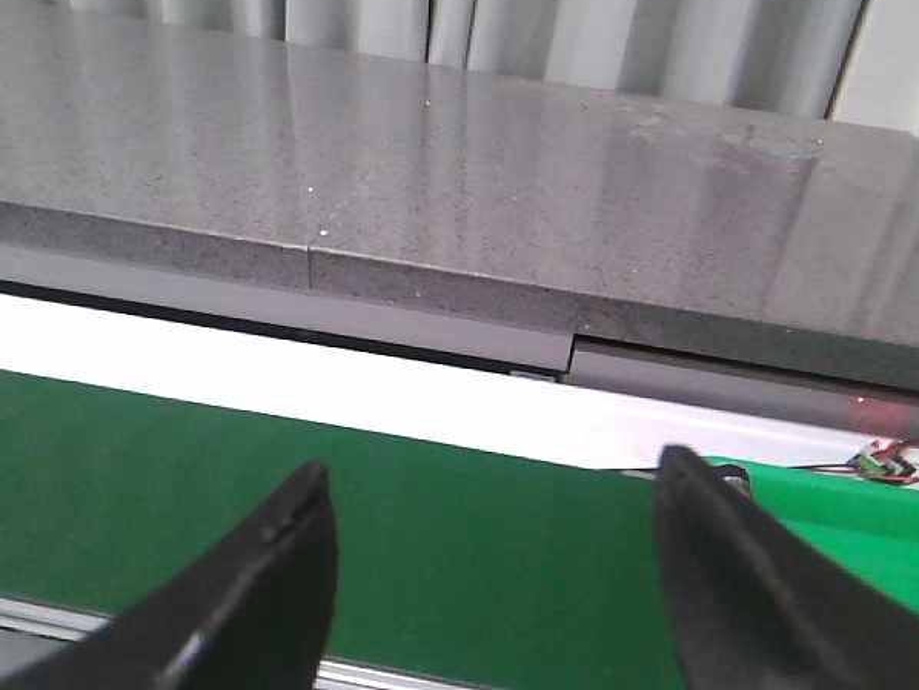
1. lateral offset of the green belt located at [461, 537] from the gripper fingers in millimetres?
Left: 16 millimeters.
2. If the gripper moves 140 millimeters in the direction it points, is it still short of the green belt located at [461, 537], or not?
Yes.
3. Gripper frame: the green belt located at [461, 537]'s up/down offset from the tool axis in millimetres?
Down: 182 millimeters.
